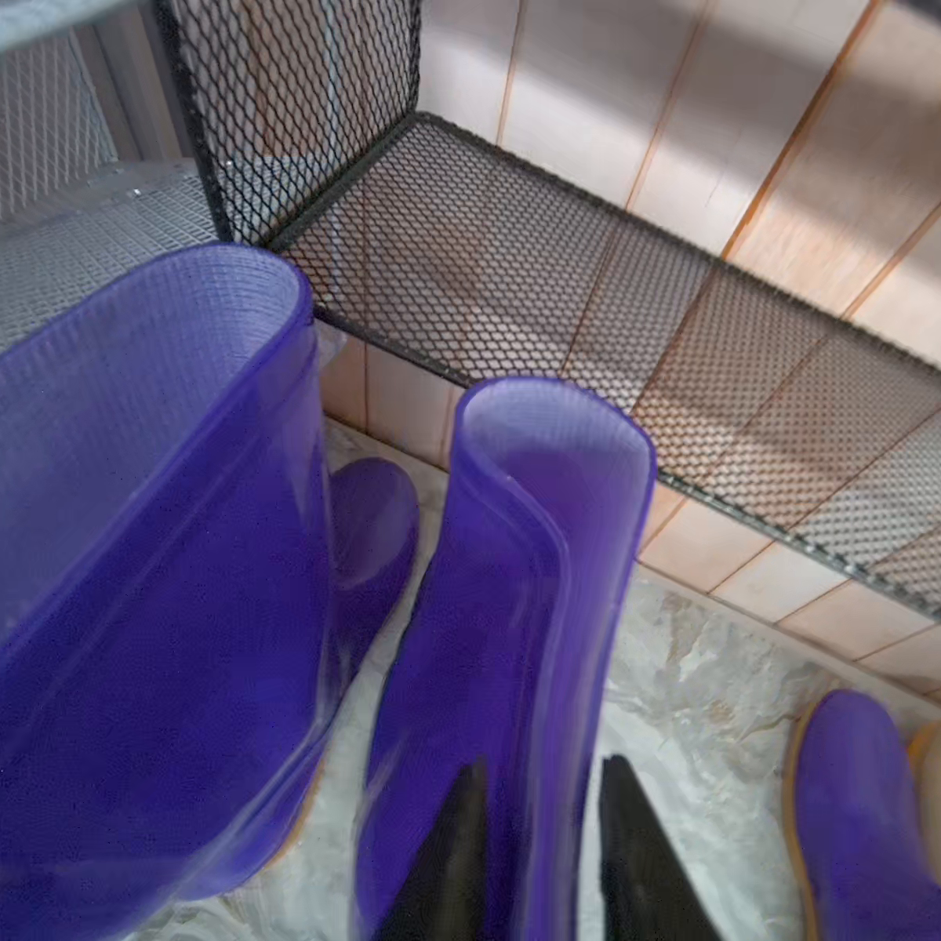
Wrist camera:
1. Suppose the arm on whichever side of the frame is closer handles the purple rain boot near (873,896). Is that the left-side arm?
no
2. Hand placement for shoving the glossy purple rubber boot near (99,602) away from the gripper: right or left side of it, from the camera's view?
right
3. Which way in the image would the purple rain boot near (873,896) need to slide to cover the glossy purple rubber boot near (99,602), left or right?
left
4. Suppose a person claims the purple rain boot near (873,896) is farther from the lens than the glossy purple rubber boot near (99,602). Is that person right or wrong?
right
